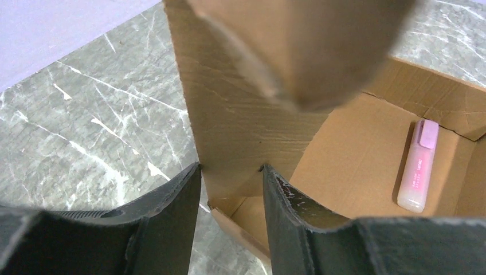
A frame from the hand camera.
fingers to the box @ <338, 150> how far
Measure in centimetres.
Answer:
about 18.1 centimeters
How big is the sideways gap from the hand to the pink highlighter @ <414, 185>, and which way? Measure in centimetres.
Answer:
right by 18.0 centimeters
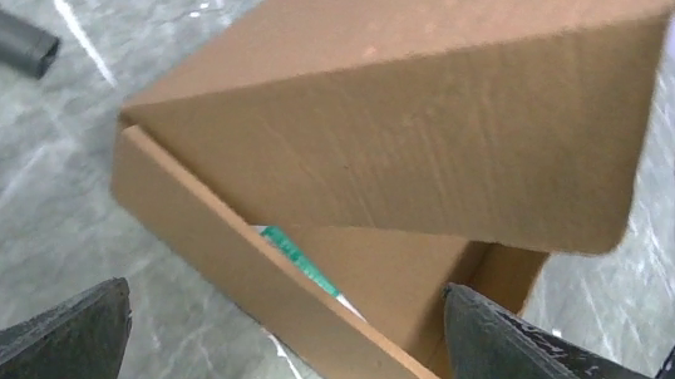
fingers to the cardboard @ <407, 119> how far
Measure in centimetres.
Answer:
about 5.6 centimeters
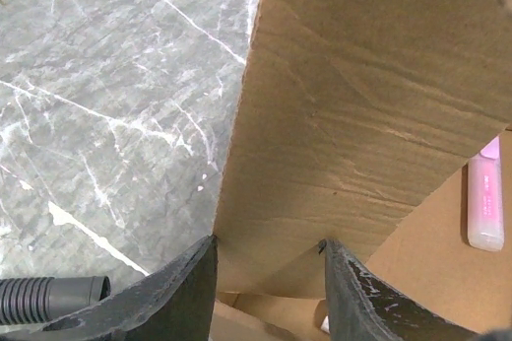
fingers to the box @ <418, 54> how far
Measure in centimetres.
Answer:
about 8.6 centimeters
